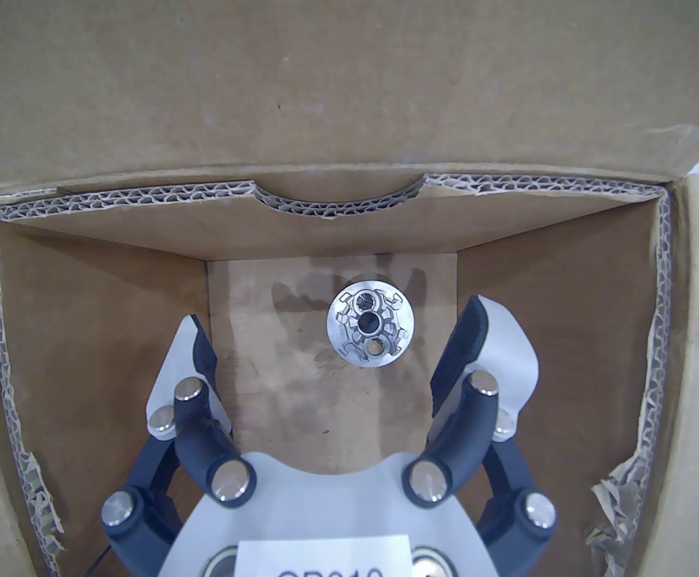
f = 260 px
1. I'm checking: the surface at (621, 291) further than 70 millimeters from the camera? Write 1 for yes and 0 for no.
1
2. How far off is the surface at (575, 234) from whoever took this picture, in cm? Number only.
11.4
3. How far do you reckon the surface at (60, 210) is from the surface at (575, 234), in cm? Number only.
19.9
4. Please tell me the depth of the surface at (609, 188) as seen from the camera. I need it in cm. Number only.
7.9
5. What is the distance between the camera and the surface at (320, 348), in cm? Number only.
23.2
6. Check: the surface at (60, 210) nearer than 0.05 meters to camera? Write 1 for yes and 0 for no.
0
